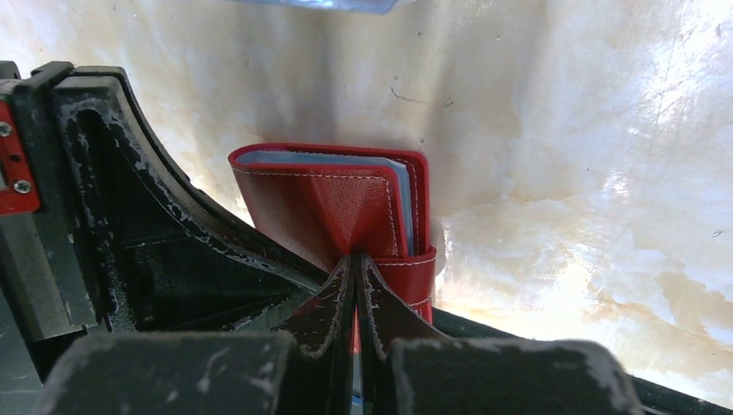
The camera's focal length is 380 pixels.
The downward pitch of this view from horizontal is 49°.
